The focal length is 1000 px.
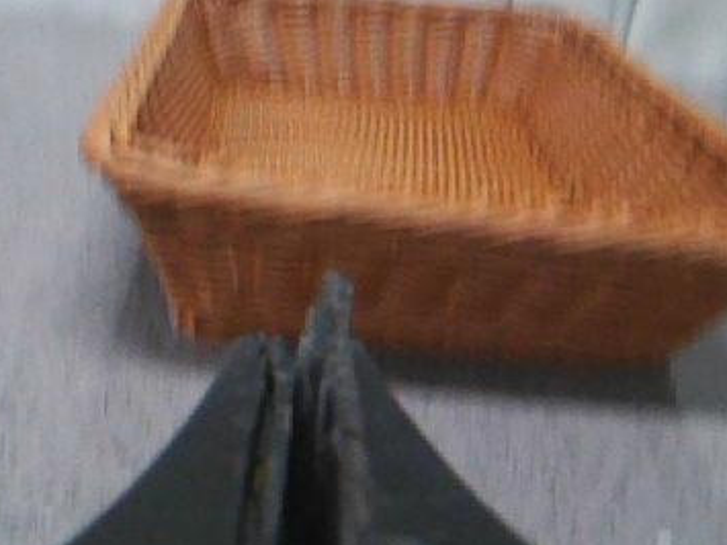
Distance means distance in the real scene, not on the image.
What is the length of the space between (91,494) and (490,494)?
0.347 feet

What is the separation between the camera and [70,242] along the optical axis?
38.9 cm

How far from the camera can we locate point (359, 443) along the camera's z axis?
92mm

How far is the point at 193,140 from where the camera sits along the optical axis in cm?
45.8

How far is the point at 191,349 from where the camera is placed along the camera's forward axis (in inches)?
12.96

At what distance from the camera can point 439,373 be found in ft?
1.108

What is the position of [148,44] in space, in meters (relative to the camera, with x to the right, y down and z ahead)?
(-0.093, -0.099, 0.425)

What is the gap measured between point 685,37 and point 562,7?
0.345ft

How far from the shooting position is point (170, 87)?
16.75 inches

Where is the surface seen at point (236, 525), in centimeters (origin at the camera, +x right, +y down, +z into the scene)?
(-1.0, 1.9, 7.7)

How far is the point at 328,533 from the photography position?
8.7 cm

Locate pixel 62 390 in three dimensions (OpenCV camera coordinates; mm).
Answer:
(-89, 35, 298)

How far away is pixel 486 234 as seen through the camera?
292mm

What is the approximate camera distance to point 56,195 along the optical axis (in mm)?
432

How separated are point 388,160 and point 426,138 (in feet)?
0.152

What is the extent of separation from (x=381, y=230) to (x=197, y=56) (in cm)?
26.8

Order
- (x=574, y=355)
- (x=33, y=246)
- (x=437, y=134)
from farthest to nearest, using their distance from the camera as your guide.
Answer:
1. (x=437, y=134)
2. (x=33, y=246)
3. (x=574, y=355)

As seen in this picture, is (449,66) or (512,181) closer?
(512,181)

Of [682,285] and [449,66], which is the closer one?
[682,285]

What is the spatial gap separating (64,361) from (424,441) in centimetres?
23.6

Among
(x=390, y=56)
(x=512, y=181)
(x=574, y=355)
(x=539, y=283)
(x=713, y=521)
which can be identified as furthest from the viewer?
(x=390, y=56)

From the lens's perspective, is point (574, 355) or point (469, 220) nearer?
point (469, 220)

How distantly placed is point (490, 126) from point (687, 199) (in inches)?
7.76
